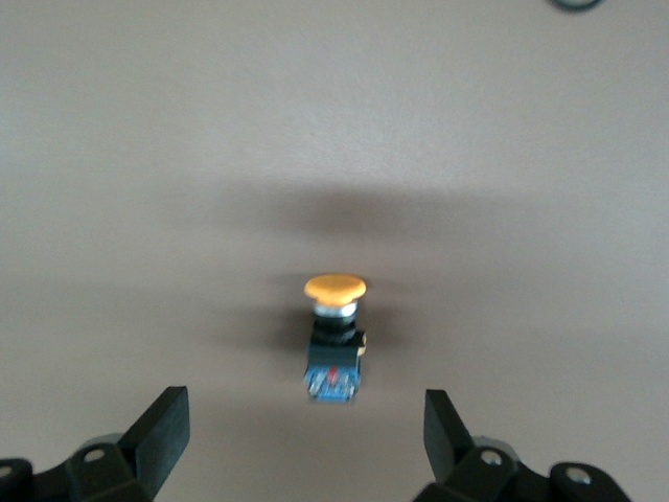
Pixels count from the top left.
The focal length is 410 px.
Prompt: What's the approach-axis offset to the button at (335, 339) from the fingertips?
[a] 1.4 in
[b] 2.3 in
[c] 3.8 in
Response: [c] 3.8 in

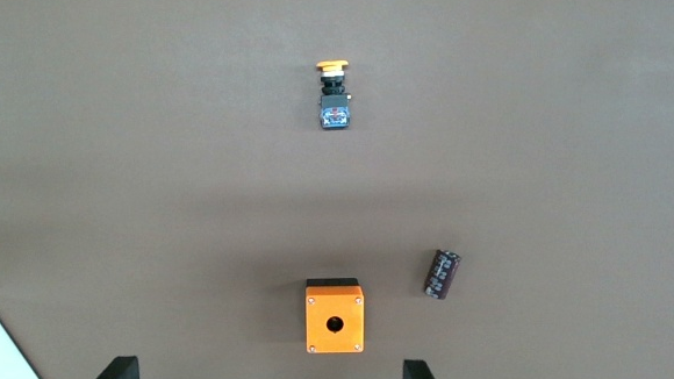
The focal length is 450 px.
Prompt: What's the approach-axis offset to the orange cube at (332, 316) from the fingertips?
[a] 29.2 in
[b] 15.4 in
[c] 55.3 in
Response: [b] 15.4 in

